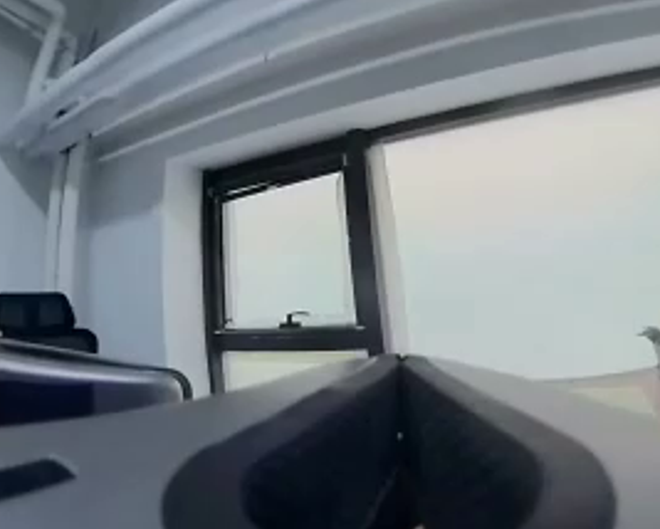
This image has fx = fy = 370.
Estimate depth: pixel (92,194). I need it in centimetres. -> about 219.0 cm
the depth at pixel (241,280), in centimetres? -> about 201.4 cm
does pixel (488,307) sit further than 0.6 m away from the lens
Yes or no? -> yes
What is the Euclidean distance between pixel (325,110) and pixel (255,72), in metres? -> about 0.404 m
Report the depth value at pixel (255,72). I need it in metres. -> about 1.516 m
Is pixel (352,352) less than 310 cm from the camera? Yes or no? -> yes
